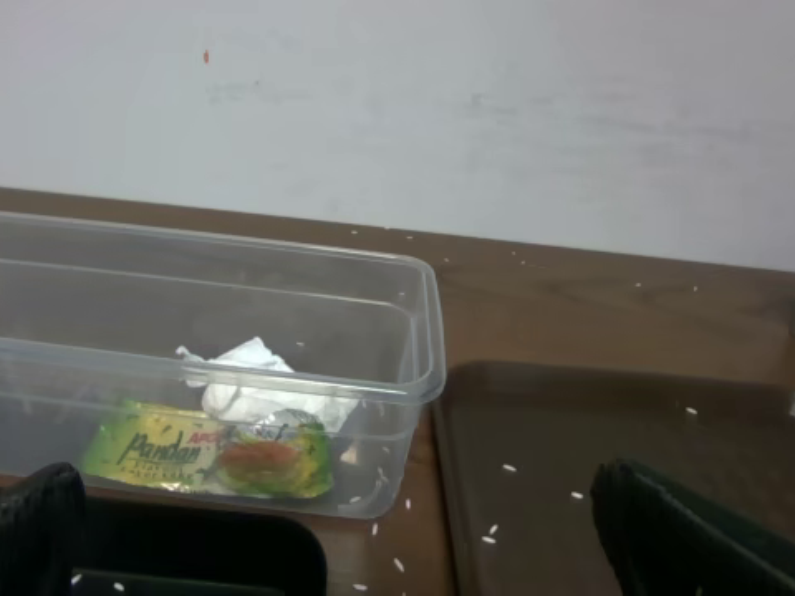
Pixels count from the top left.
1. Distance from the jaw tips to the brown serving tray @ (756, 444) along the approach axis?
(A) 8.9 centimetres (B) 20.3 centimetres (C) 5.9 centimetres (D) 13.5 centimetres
B
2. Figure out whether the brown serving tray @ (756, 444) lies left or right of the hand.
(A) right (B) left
A
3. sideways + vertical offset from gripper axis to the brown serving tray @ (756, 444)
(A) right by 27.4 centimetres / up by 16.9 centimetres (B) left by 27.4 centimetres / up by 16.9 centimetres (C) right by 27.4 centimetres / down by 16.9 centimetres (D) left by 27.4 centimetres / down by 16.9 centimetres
C
